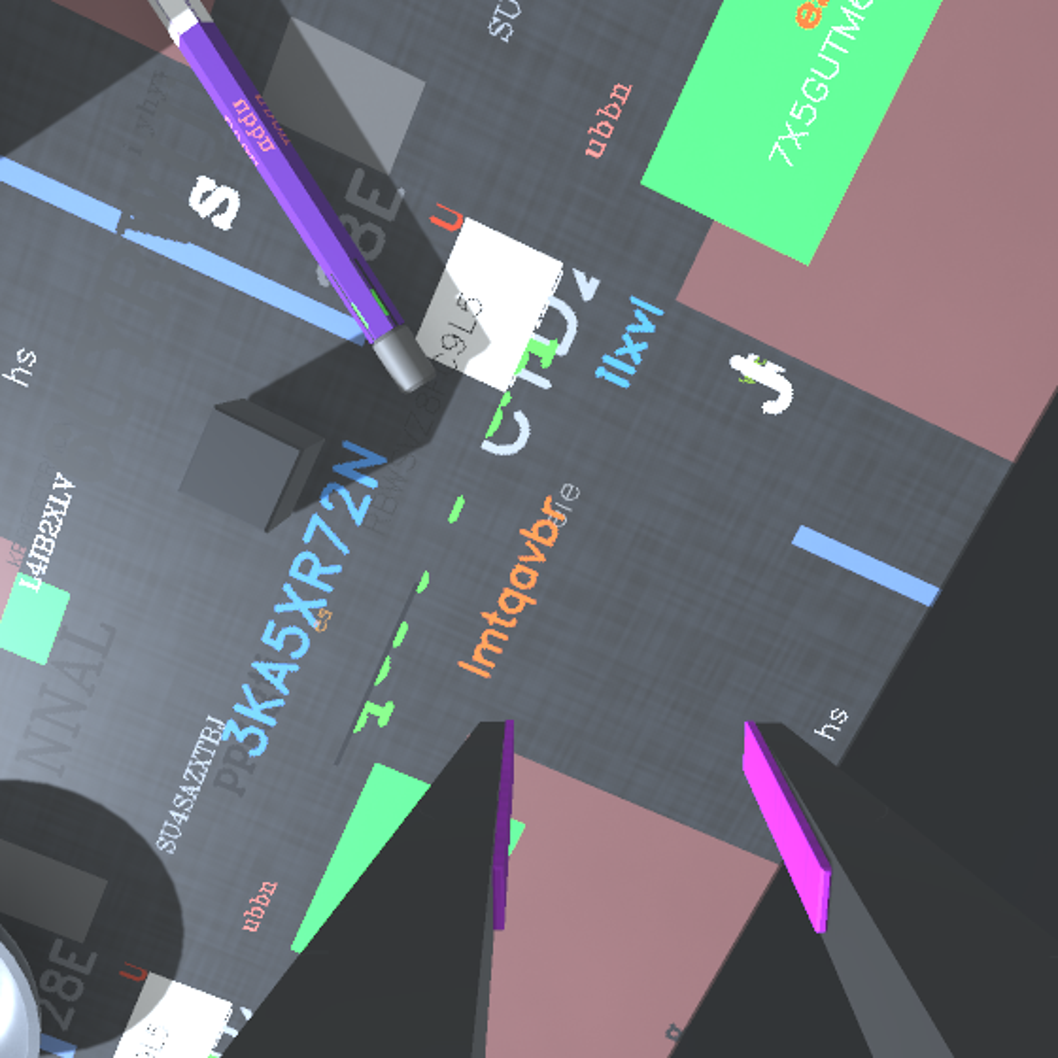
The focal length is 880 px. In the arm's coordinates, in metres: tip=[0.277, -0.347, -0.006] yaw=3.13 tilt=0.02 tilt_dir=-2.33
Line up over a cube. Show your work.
Cube: at (250, 463)
Spot straight below the gripper: (589, 580)
Gap right in the image ≈ -0.078 m
Gap up in the image ≈ 0.034 m
Image right, in the arm's axes = (cos(yaw), sin(yaw)) = (cos(3.13), sin(3.13)) = (-1.000, 0.012)
Image up, in the arm's axes = (-sin(yaw), cos(yaw)) = (-0.012, -1.000)
Move = gap right * image right + gap up * image up = -0.078 * (-1.000, 0.012) + 0.034 * (-0.012, -1.000) = (0.078, -0.035) m
Target = tip + move = (0.277, -0.347) + (0.078, -0.035) = (0.355, -0.382) m
Distance to move = sqrt(0.078^2 + (-0.035)^2) = 0.085 m
Already lined up (within 0.02 m)? 0.085 >= 0.02, so no
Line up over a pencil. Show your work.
Pencil: at (295, 189)
Spot straight below the gripper: (589, 580)
Gap right in the image ≈ -0.067 m
Gap up in the image ≈ 0.094 m
Image right, in the arm's axes = (cos(yaw), sin(yaw)) = (cos(3.13), sin(3.13)) = (-1.000, 0.012)
Image up, in the arm's axes = (-sin(yaw), cos(yaw)) = (-0.012, -1.000)
Move = gap right * image right + gap up * image up = -0.067 * (-1.000, 0.012) + 0.094 * (-0.012, -1.000) = (0.066, -0.095) m
Target = tip + move = (0.277, -0.347) + (0.066, -0.095) = (0.343, -0.442) m
Distance to move = sqrt(0.066^2 + (-0.095)^2) = 0.116 m
Already lined up (within 0.02 m)? 0.116 >= 0.02, so no
